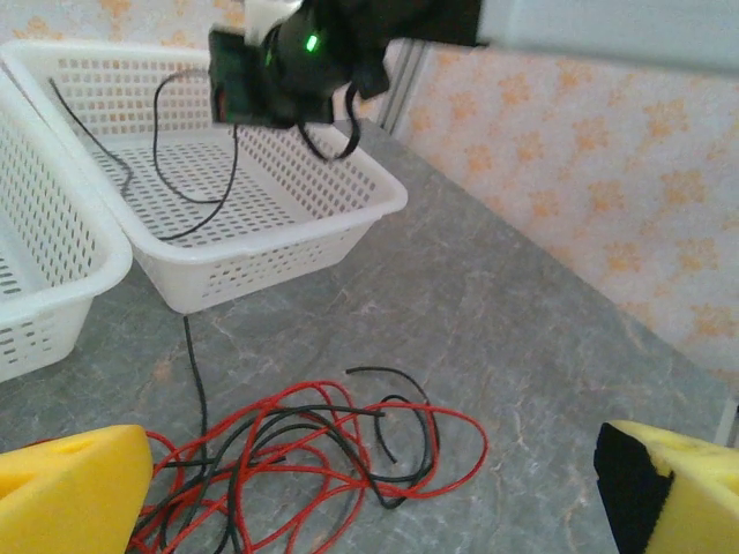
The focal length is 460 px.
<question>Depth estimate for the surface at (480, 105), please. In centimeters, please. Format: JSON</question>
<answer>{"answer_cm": 76.1}</answer>
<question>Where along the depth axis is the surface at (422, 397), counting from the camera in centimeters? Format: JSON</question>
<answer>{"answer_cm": 40.5}</answer>
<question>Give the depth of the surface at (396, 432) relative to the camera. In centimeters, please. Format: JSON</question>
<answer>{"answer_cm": 37.0}</answer>
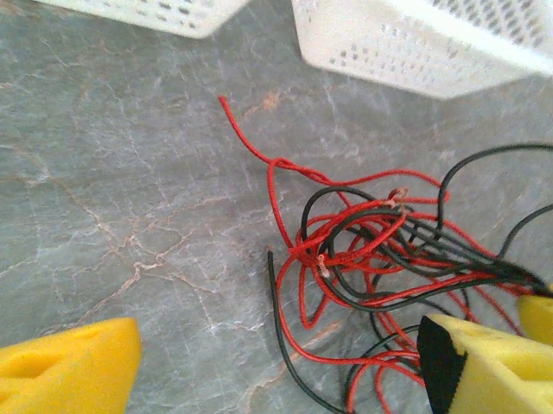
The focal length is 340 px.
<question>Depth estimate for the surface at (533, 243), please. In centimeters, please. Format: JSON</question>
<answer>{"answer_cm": 38.2}</answer>
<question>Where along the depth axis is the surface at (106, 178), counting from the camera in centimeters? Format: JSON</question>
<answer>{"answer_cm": 18.6}</answer>
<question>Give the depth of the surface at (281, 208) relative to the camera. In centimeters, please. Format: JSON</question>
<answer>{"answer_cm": 23.4}</answer>
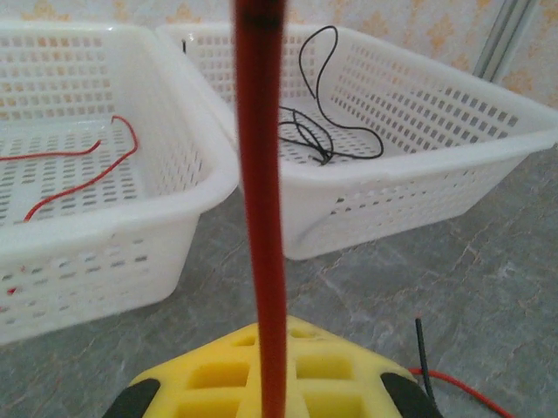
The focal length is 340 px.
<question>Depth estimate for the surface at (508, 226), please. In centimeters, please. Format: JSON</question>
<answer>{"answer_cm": 32.2}</answer>
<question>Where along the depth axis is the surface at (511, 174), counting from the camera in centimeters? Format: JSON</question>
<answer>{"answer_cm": 40.3}</answer>
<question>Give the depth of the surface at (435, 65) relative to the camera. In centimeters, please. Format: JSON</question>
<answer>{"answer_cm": 35.6}</answer>
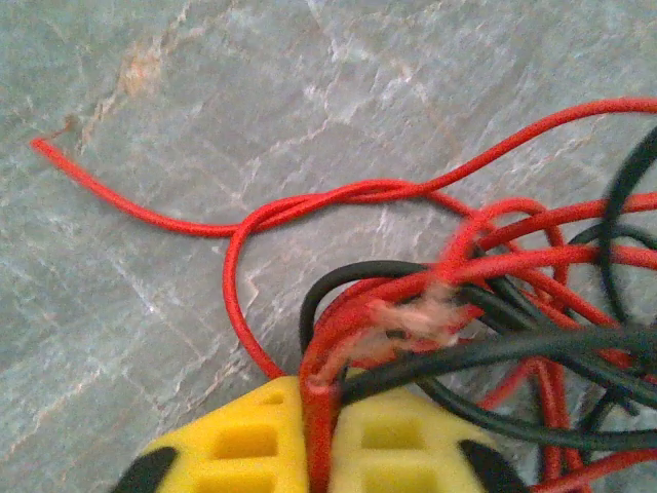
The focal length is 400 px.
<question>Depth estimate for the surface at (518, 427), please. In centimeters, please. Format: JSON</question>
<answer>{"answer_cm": 7.3}</answer>
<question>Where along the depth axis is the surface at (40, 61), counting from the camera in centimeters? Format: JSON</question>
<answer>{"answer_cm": 11.6}</answer>
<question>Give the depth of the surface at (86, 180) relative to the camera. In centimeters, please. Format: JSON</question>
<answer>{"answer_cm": 10.6}</answer>
